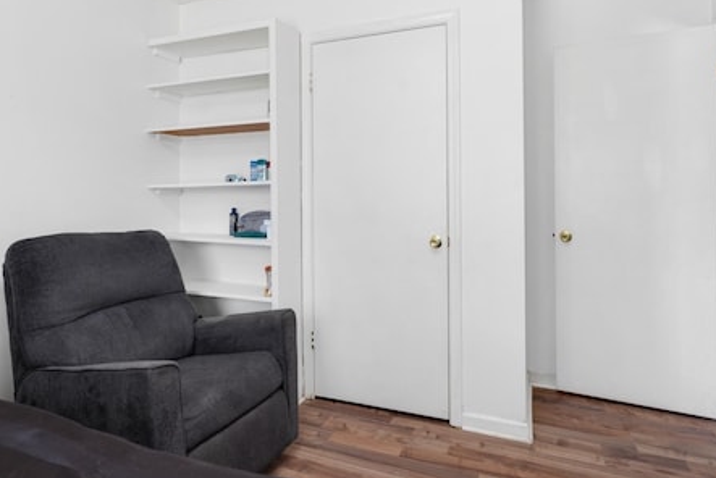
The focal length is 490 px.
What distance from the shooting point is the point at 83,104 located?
2405 millimetres

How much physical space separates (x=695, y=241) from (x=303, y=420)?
2.22 metres

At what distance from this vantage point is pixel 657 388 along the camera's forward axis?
2774 mm

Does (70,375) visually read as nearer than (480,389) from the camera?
Yes

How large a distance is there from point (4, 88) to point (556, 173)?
2.84 meters

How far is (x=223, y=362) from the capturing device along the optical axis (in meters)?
2.03

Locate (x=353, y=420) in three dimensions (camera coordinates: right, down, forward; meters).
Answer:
(-0.03, 0.92, 2.59)

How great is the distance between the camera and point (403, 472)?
2113 millimetres

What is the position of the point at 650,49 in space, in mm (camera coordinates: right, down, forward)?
(1538, -1009, 2630)

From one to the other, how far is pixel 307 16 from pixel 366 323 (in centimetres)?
175

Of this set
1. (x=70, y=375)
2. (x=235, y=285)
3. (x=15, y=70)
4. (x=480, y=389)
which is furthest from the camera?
(x=235, y=285)

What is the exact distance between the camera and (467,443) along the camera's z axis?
2.39m

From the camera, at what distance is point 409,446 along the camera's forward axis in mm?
2342

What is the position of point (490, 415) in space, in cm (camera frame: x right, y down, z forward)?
(64, 85, 250)

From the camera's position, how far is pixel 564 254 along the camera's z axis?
2924 millimetres

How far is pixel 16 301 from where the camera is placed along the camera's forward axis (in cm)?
174

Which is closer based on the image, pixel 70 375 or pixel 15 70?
pixel 70 375

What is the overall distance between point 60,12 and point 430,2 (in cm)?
184

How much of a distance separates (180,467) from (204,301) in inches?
85.9

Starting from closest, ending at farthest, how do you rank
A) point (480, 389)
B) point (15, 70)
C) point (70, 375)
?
point (70, 375) < point (15, 70) < point (480, 389)

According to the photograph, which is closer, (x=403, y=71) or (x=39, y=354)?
(x=39, y=354)

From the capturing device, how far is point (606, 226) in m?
2.81

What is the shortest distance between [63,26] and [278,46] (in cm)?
105
